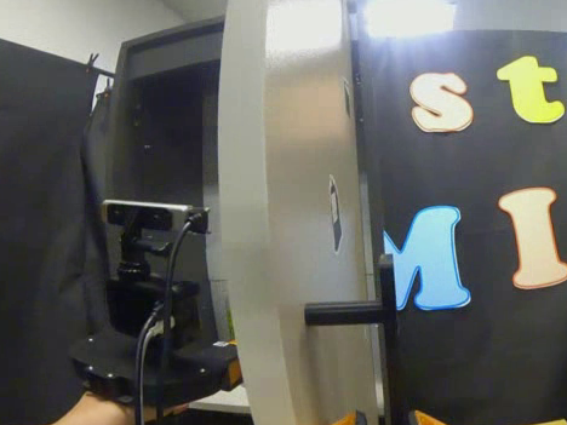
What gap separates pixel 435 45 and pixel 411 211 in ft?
2.142

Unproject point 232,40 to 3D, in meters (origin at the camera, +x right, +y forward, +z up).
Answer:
(-0.022, 0.128, 0.070)

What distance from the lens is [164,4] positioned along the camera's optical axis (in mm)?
1667

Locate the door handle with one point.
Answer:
[387,365]

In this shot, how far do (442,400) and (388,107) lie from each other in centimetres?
93.5

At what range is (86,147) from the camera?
3.679 ft

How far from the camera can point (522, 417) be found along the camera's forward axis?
2.364ft

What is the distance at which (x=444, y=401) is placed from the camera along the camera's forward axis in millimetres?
788

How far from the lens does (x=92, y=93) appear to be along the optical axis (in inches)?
46.64

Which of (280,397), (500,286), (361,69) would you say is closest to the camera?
(280,397)

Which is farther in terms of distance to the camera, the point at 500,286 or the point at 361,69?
the point at 500,286

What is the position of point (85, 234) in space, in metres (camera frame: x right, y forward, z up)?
(-0.621, 1.085, -0.060)

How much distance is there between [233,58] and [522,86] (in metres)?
1.171

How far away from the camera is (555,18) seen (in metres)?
1.272

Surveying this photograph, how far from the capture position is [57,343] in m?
0.900

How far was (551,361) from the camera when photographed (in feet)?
2.418

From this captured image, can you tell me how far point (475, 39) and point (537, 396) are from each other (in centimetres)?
125.7

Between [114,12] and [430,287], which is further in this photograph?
[114,12]
